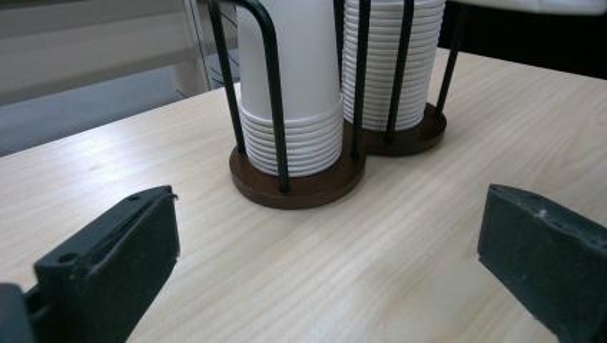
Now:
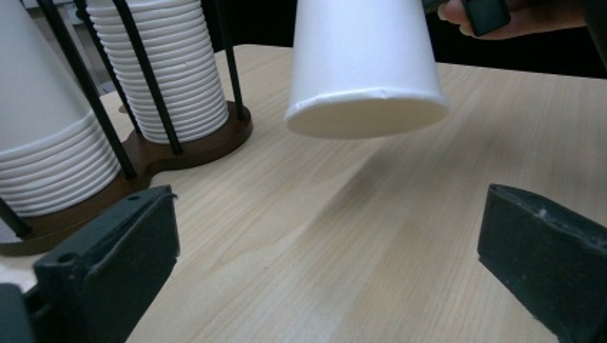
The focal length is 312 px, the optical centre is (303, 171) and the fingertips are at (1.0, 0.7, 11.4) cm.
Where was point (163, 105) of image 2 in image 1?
[398, 95]
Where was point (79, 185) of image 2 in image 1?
[324, 157]
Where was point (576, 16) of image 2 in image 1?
out of view
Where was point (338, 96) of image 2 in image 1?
out of view
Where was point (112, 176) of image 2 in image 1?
[339, 153]
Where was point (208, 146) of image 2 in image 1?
[412, 138]
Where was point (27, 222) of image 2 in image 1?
[290, 181]
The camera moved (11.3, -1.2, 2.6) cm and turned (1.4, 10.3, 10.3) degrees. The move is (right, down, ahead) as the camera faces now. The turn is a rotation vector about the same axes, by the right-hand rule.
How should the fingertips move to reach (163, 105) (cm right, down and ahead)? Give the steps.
In image 1: (398, 95)
Lens distortion: small
Without the rotation = (398, 95) rotated by (-1.4, -10.3, -10.3) degrees = (326, 95)
Disparity in x = 326 - 163 = 163 px
Pixels from centre = 326 - 303 = 23 px
Depth = (focal length · move right - pixels from centre · move ahead) / disparity = (312 · 11.3 - 23 · 2.6) / 163 = (3525.6 - 59.8) / 163 = 3465.8 / 163 = 21.3 cm
Right of the camera = (x - centre x) · depth / focal length = (163 - 303) · 21.3 / 312 = -9.6 cm
Down from the camera = (y - centre y) · depth / focal length = (105 - 171) · 21.3 / 312 = -4.5 cm
From the fingertips = (right, down, depth) - fingertips = (-9.6, -4.5, 21.3) - (1.0, 0.7, 11.4) = (-10.6, -5.2, 9.9) cm
Between the fingers? no
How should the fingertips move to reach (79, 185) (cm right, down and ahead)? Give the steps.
In image 1: (324, 157)
Lens distortion: small
Without the rotation = (324, 157) rotated by (-1.4, -10.3, -10.3) degrees = (266, 166)
Disparity in x = 266 - 79 = 187 px
Pixels from centre = 266 - 303 = -37 px
Depth = (focal length · move right - pixels from centre · move ahead) / disparity = (312 · 11.3 - (-37) · 2.6) / 187 = (3525.6 - (-96.2)) / 187 = 3621.8 / 187 = 19.4 cm
Right of the camera ≈ -14.1 cm
Down from the camera ≈ 0.8 cm
From the fingertips = (right, down, depth) - fingertips = (-14.1, 0.8, 19.4) - (1.0, 0.7, 11.4) = (-15.1, 0.1, 8.0) cm
Between the fingers? no
